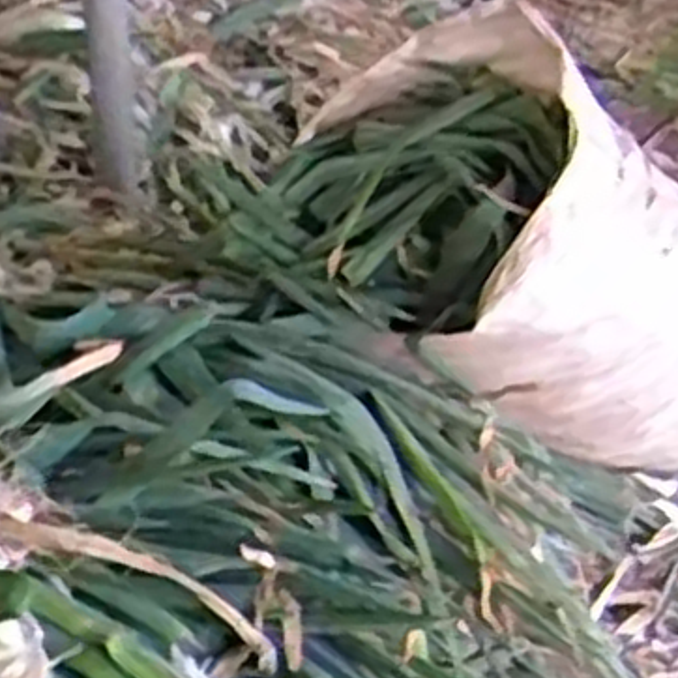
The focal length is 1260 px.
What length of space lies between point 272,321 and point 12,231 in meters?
0.627

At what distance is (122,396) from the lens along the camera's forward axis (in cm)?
112.9

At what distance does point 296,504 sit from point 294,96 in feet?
4.892

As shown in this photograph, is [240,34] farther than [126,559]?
Yes

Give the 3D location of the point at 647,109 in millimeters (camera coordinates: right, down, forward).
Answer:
(665, -496, 2697)

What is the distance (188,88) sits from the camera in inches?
87.86

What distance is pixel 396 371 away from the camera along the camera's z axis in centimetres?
121.8

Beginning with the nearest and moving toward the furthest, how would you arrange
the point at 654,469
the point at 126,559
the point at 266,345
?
the point at 126,559, the point at 266,345, the point at 654,469

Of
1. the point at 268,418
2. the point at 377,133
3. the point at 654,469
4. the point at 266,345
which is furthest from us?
the point at 654,469

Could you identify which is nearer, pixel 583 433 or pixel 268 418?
pixel 268 418

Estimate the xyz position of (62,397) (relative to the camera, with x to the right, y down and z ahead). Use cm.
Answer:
(-23.7, 5.1, 110.5)

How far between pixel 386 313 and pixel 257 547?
1.207 feet

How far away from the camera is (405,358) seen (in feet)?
4.054

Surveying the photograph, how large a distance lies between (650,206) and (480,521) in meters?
0.382

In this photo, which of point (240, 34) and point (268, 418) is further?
point (240, 34)

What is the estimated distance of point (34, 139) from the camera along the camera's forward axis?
2.089m

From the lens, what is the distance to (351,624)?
935 mm

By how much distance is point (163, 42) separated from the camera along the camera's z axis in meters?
2.345

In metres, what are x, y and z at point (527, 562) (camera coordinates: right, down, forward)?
(0.168, 0.200, 1.111)

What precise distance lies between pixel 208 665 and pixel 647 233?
63.4 centimetres

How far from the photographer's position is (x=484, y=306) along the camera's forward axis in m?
1.194

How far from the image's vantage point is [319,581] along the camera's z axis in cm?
94.6

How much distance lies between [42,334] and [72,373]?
10.2cm
